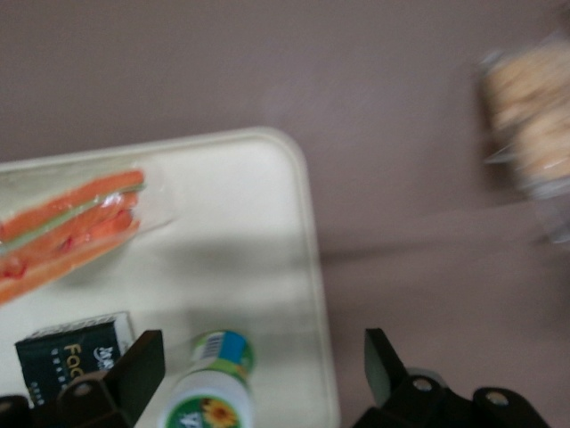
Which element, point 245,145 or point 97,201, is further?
point 245,145

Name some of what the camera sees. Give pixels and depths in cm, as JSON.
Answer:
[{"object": "cream tray", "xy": [249, 232], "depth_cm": 26.8}, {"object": "green gum", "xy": [214, 393], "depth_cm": 19.7}]

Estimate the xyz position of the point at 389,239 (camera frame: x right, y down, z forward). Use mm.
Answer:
(81, 20, 276)

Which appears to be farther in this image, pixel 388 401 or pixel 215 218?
pixel 215 218

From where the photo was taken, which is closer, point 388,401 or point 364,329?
point 388,401

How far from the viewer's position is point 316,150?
10.50 inches

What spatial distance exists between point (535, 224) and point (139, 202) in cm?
31.7

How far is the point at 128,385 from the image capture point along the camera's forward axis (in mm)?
110

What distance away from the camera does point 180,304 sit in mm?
272

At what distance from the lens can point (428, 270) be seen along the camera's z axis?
28.0 centimetres

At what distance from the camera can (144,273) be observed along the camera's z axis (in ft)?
0.879

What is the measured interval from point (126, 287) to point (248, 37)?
214mm

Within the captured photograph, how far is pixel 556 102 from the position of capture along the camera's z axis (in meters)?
0.228

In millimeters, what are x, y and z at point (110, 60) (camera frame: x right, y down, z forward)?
(-133, -115, 254)

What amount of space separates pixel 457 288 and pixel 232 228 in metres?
0.190

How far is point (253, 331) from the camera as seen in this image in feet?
0.906

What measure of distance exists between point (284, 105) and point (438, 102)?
120 mm

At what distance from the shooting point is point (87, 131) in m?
0.258
